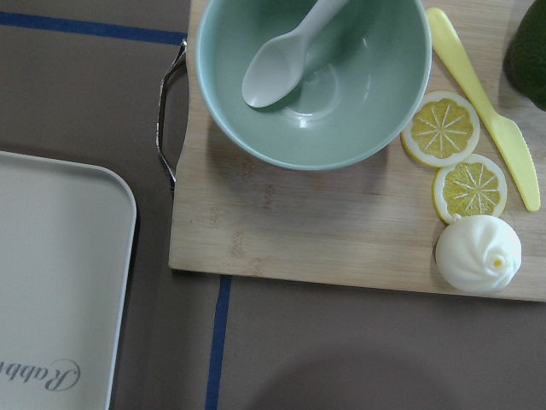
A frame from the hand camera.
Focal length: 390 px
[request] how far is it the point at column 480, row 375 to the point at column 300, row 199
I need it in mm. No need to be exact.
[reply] 206 mm
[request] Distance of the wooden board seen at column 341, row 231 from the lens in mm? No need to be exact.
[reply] 306 mm
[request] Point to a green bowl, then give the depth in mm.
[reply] column 311, row 77, 282 mm
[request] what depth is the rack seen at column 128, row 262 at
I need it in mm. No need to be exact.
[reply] I don't see the rack anywhere in the frame.
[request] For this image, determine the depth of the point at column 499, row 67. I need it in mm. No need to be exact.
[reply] 306 mm
